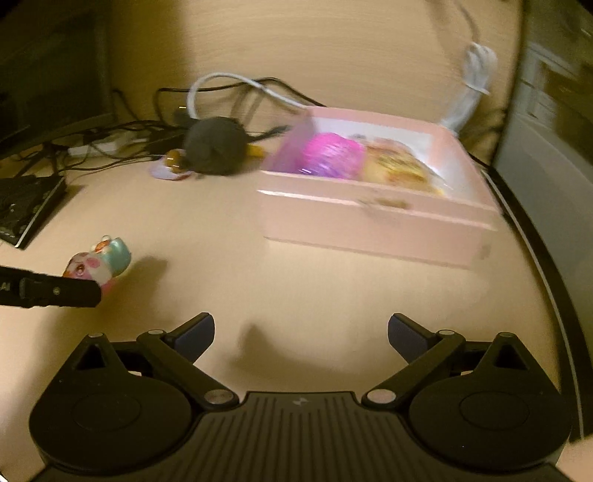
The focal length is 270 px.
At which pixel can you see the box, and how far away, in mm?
(371, 219), 211 mm

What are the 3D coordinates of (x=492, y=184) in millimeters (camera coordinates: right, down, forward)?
(254, -93, 293)

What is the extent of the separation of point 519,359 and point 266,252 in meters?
0.200

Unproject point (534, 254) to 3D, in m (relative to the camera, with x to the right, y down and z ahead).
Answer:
(0.230, -0.002, 0.199)

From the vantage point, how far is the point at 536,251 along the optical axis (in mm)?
198

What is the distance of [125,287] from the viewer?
0.691 ft

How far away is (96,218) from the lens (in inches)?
11.23

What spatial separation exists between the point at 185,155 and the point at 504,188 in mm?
393

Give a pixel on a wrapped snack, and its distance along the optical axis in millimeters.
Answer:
(400, 169), 228 millimeters

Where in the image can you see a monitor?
(55, 74)

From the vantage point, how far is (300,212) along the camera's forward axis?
0.223 metres

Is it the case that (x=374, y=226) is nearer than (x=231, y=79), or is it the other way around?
(x=374, y=226)

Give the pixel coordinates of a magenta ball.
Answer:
[330,156]

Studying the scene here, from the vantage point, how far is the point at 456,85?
299 millimetres

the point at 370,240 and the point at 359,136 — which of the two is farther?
the point at 359,136

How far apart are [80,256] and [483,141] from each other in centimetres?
49.6

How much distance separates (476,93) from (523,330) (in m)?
0.293

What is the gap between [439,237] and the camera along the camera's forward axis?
204mm

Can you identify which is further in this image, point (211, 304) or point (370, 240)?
point (370, 240)

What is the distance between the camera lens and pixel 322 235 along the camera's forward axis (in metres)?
0.233

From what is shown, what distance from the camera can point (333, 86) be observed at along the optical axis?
350 mm
